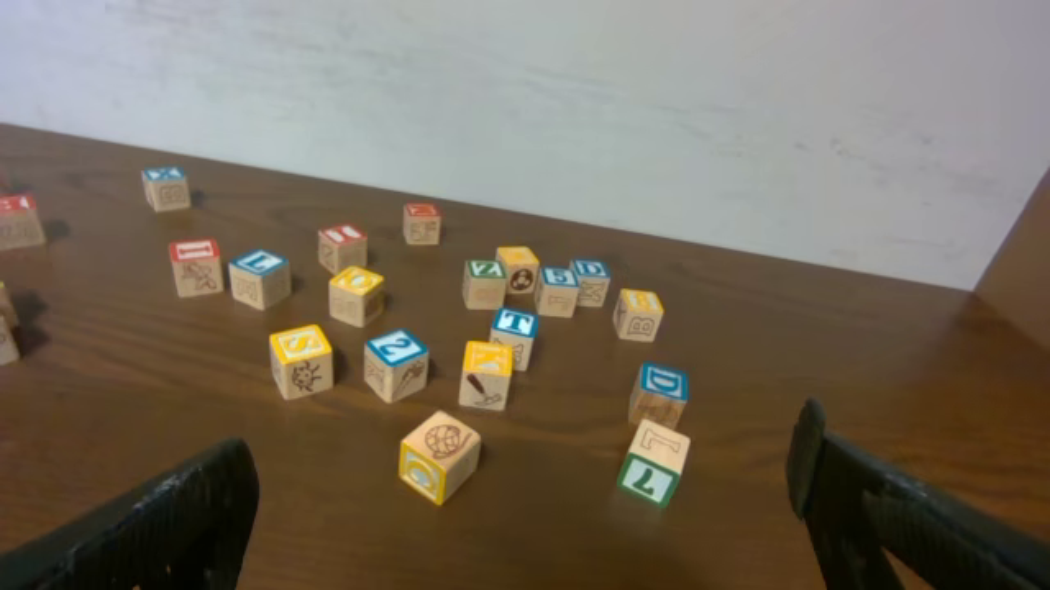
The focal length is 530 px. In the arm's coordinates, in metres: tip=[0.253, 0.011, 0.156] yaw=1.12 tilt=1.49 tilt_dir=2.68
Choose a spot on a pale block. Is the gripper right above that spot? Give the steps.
Pale block: at (489, 358)
Going straight down, the gripper lands: below the picture
Error right in the picture ≈ -0.004 m
Error up in the picture ≈ 0.207 m
Picture right, in the arm's axes = (cos(yaw), sin(yaw)) = (cos(1.12), sin(1.12)) = (0.436, 0.900)
Picture up, in the arm's axes = (-sin(yaw), cos(yaw)) = (-0.900, 0.436)
Move = error right · picture right + error up · picture up = -0.004 · (0.436, 0.900) + 0.207 · (-0.900, 0.436) = (-0.188, 0.087) m
Target = tip + move = (0.253, 0.011) + (-0.188, 0.087) = (0.065, 0.098) m
Length of the move = √((-0.188)² + 0.087²) = 0.207 m
Lined up (within 0.02 m)? 0.207 ≥ 0.02, so no
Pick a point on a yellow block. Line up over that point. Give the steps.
Yellow block: at (301, 344)
Going straight down, the gripper lands: below the picture
Error right in the picture ≈ -0.117 m
Error up in the picture ≈ 0.196 m
Picture right, in the arm's axes = (cos(yaw), sin(yaw)) = (cos(1.12), sin(1.12)) = (0.436, 0.900)
Picture up, in the arm's axes = (-sin(yaw), cos(yaw)) = (-0.900, 0.436)
Move = error right · picture right + error up · picture up = -0.117 · (0.436, 0.900) + 0.196 · (-0.900, 0.436) = (-0.227, -0.020) m
Target = tip + move = (0.253, 0.011) + (-0.227, -0.020) = (0.026, -0.009) m
Length of the move = √((-0.227)² + (-0.020)²) = 0.228 m
Already lined up (within 0.02 m)? 0.228 ≥ 0.02, so no
